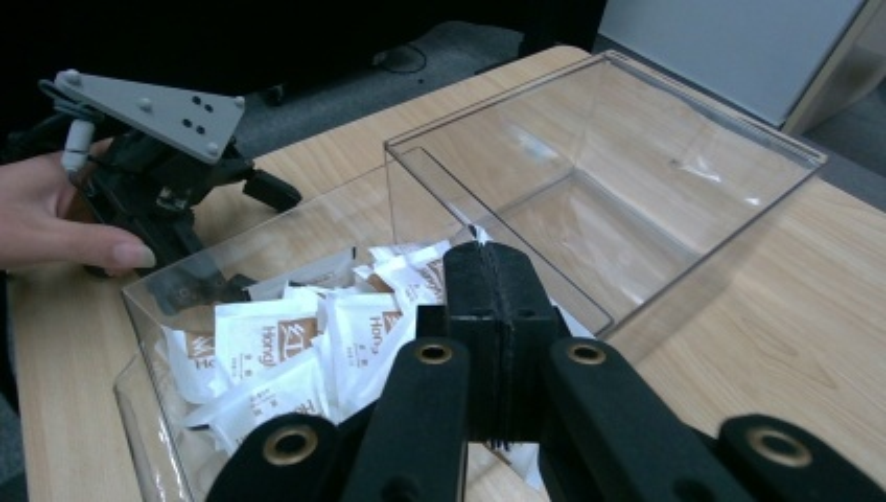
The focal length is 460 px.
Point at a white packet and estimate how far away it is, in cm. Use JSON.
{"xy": [266, 329], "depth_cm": 22.6}
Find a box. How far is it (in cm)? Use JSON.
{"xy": [611, 172], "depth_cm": 37.7}
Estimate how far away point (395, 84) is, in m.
1.620
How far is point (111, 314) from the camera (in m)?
0.310
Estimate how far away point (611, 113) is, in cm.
34.7
